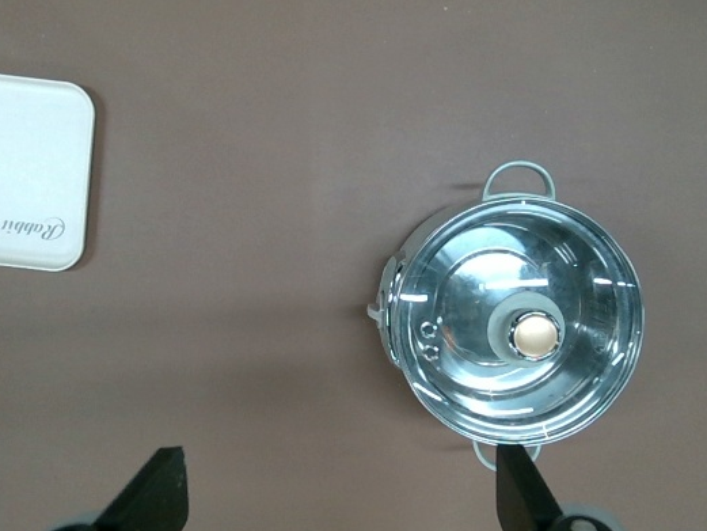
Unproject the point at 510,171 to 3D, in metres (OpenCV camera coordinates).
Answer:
(0.187, -0.111, 0.614)

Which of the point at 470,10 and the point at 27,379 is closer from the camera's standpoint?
the point at 470,10

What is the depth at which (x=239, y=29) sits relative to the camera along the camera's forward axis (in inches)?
24.19

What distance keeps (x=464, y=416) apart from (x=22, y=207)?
1.829 ft

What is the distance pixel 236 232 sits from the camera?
2.069ft

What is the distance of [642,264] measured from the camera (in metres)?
0.61

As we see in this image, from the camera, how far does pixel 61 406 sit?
65.2 centimetres

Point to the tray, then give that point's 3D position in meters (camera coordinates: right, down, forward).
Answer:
(8, 169), at (-0.404, -0.113, 0.628)

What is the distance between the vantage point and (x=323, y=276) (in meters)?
0.63

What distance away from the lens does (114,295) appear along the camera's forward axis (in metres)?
0.64

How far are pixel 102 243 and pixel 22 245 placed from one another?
0.09m

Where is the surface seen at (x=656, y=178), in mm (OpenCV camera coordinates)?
(361, -104, 608)

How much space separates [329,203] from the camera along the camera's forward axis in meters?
0.62

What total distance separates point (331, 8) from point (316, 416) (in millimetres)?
483

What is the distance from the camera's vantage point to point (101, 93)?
24.61 inches

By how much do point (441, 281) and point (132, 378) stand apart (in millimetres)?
390

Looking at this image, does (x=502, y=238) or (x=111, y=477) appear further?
(x=111, y=477)
